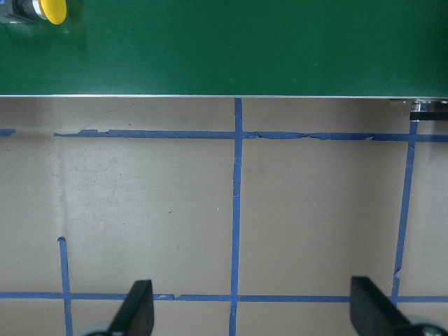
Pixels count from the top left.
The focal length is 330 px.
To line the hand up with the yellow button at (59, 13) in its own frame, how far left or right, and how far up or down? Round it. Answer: left by 0.19 metres; up by 0.20 metres
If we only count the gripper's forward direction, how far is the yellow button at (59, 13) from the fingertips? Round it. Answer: 0.20 metres
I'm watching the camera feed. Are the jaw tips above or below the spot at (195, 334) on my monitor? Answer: above
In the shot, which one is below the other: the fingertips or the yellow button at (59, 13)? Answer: the fingertips
